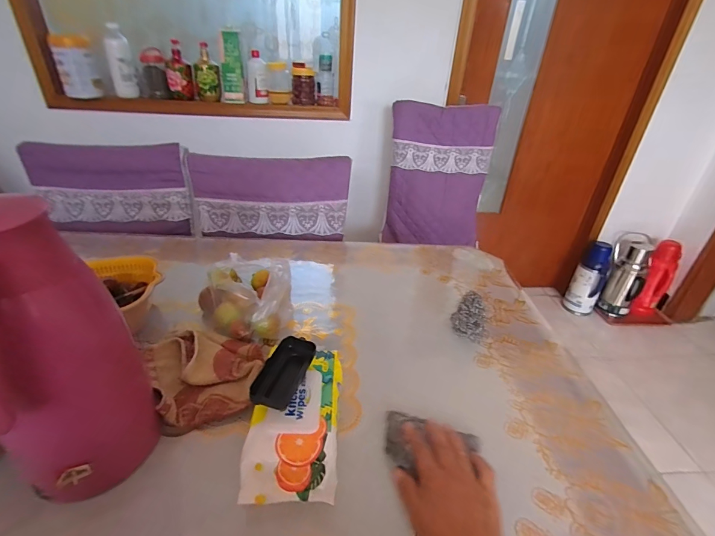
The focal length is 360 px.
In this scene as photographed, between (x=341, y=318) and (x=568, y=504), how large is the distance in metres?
0.407

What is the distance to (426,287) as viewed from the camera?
0.763 m

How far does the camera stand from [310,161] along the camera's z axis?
0.969m

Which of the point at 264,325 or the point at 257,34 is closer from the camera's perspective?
the point at 264,325

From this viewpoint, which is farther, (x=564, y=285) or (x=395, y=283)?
(x=564, y=285)

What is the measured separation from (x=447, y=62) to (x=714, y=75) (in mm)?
1194

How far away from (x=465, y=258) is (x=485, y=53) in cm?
97.1

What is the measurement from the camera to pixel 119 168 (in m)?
0.996

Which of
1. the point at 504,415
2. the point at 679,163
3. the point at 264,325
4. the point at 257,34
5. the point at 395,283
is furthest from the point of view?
the point at 679,163

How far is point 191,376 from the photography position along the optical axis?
1.650 ft

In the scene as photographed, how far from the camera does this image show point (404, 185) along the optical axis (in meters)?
1.402

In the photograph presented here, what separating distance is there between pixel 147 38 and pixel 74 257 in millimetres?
1328

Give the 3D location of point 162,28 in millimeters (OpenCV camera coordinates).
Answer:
(-704, -866, 1235)

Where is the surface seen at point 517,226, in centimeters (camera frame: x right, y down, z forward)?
(78.8, -21.1, 179.3)

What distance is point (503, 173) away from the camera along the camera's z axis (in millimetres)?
1685

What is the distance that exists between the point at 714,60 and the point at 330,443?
216.6 centimetres

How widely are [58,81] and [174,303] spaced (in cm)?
120.5

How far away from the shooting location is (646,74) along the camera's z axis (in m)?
1.450

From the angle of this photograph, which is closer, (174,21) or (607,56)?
(174,21)

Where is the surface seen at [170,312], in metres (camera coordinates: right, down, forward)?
(-0.370, 0.088, 0.703)

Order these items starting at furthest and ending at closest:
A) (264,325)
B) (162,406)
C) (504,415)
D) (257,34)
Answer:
(257,34) → (264,325) → (504,415) → (162,406)

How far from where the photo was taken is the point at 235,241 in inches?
35.08

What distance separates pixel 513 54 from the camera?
55.49 inches
